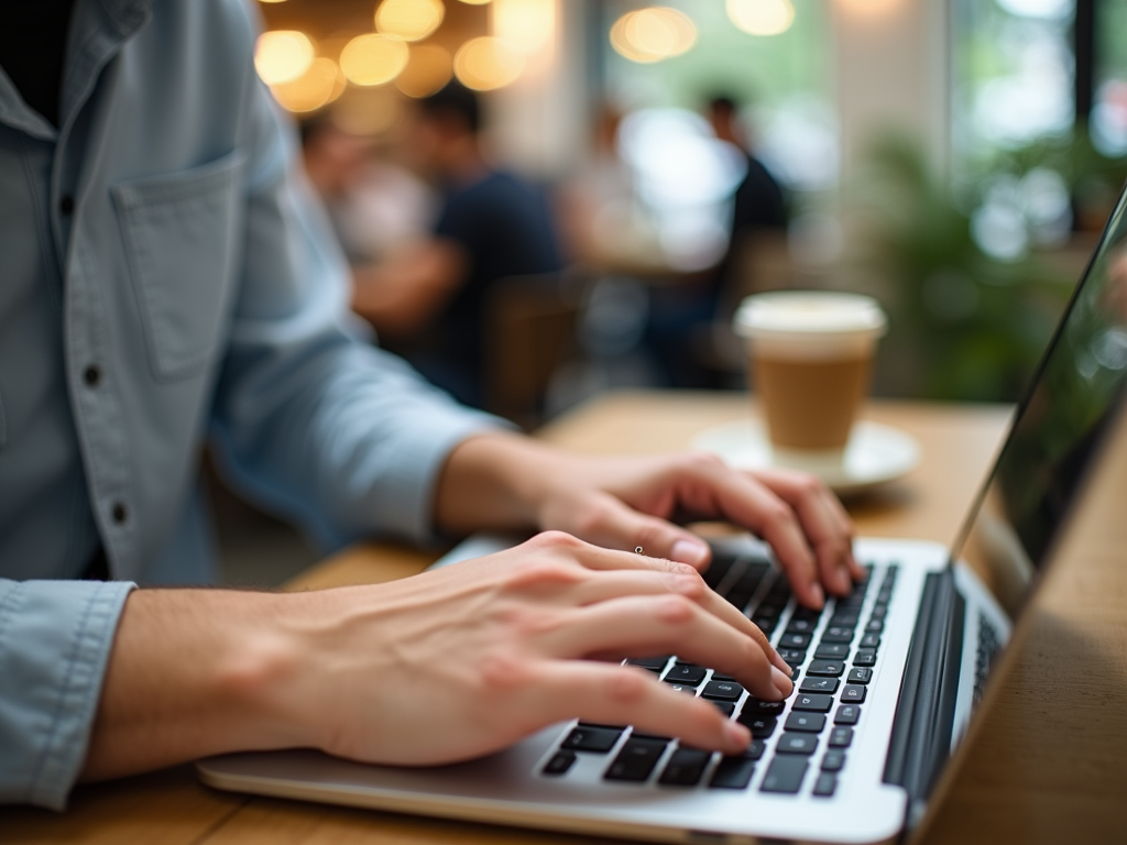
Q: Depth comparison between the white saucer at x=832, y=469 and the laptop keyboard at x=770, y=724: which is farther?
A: white saucer
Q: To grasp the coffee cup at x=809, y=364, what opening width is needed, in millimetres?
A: 97
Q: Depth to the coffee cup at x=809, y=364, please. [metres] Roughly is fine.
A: 0.97
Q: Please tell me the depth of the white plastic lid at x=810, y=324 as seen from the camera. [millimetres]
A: 977
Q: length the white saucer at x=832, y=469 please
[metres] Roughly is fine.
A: 0.14
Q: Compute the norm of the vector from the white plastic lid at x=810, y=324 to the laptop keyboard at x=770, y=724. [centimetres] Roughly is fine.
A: 39
